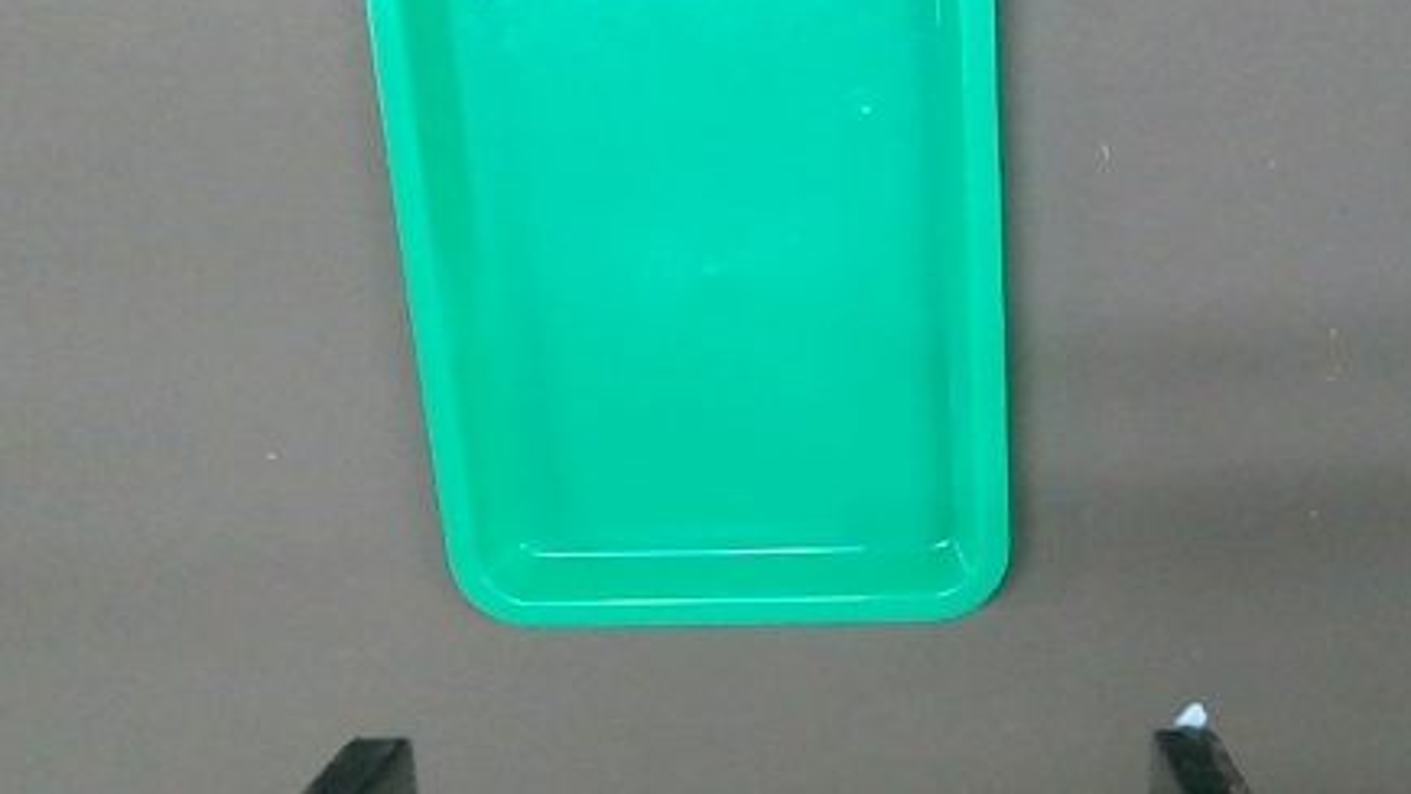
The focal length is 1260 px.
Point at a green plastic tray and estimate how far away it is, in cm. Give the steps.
Pixel: (687, 109)
Opposite edges: (403, 260), (998, 239)
Size in pixels = sqrt((998 - 403)**2 + (260 - 239)**2) = 595 px
True size ~ 26.4 cm
Depth = focal length * true size / size in pixels = 1260 * 26.4 / 595 = 55.9 cm
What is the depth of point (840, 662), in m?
0.618
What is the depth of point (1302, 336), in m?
0.564
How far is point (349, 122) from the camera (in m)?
0.573
